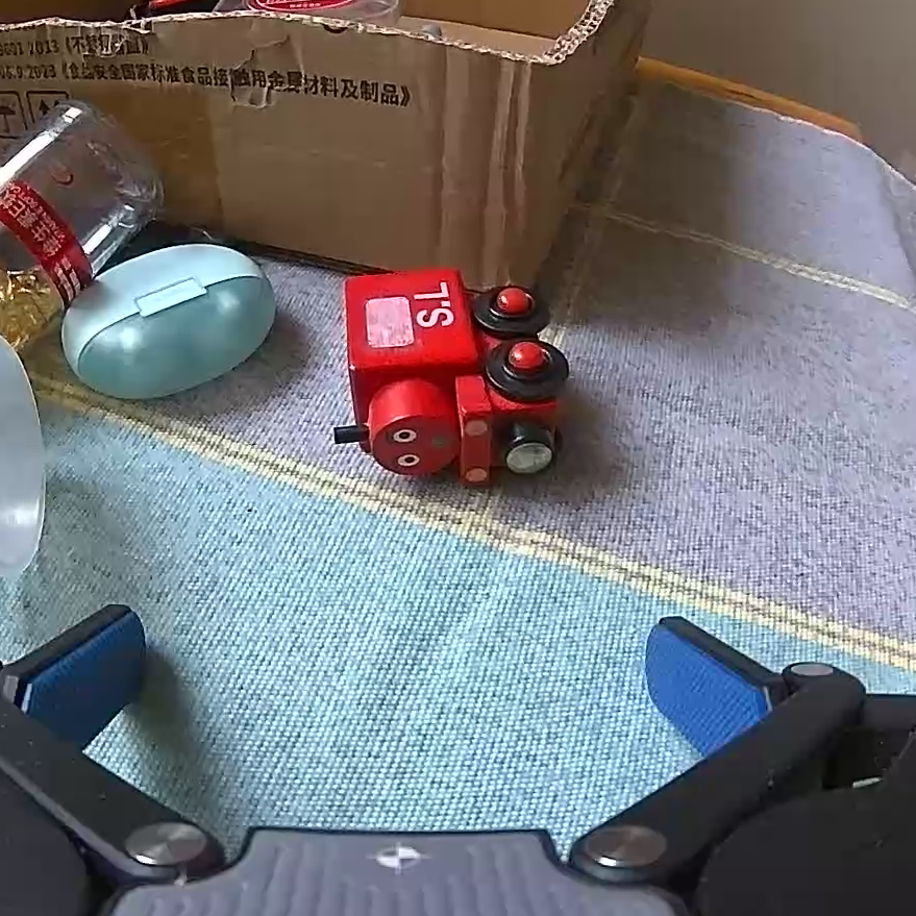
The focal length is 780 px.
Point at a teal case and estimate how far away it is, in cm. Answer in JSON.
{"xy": [170, 336], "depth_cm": 18.9}
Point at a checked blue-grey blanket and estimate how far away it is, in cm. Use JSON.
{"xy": [321, 612], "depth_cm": 15.9}
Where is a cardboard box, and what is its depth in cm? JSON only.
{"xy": [425, 132], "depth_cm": 19.0}
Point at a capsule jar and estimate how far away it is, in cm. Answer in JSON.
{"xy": [29, 237], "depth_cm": 17.9}
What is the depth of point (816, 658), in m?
0.150
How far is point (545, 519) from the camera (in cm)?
17.6
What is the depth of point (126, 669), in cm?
12.6
